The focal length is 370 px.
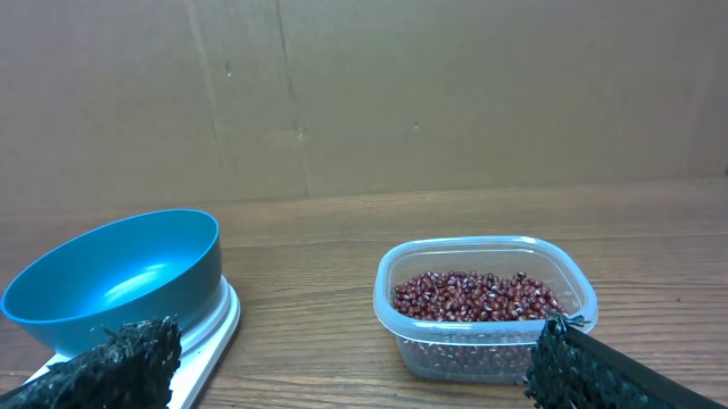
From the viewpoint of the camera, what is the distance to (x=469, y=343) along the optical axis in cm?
24.3

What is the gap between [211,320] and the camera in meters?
0.33

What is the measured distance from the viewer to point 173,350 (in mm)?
93

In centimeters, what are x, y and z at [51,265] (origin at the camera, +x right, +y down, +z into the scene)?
(-28.5, 5.8, 33.8)

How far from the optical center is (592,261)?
0.41 metres

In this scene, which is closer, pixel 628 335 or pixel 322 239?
pixel 628 335

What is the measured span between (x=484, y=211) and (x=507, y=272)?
8.32 inches

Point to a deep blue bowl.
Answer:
[113,278]

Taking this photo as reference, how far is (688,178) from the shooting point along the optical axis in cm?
56.9

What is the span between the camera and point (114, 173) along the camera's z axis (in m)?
0.68

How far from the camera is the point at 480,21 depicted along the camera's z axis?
0.51 m

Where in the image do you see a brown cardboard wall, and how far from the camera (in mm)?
(454, 92), 557 mm

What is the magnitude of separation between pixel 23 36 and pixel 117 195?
286 mm

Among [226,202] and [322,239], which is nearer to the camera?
[322,239]

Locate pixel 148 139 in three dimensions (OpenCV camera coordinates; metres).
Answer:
(-0.371, -0.112, 0.641)

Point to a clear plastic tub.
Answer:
(484, 340)

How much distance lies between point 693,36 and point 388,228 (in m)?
0.48

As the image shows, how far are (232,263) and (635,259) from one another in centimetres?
47.8

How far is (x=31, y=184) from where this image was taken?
70.6cm

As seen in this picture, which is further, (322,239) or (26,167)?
(26,167)
